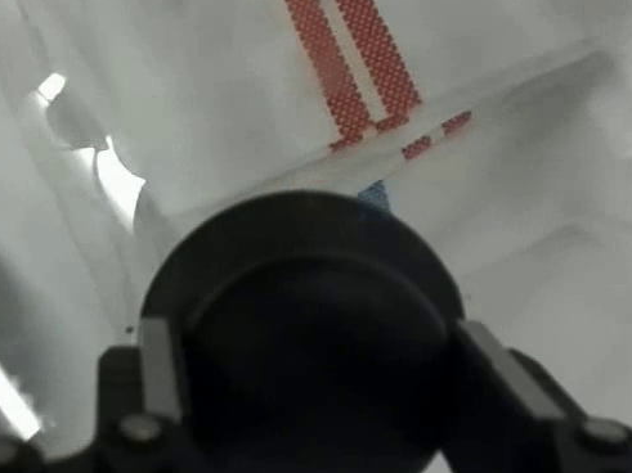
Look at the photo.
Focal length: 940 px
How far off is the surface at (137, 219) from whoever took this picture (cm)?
about 29.2 cm
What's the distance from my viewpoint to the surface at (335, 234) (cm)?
about 16.8 cm
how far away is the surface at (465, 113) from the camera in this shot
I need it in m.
about 0.307 m
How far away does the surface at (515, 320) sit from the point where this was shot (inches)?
about 13.8 in
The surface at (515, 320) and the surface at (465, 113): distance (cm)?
about 8.5 cm
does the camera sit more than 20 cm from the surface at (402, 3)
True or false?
true
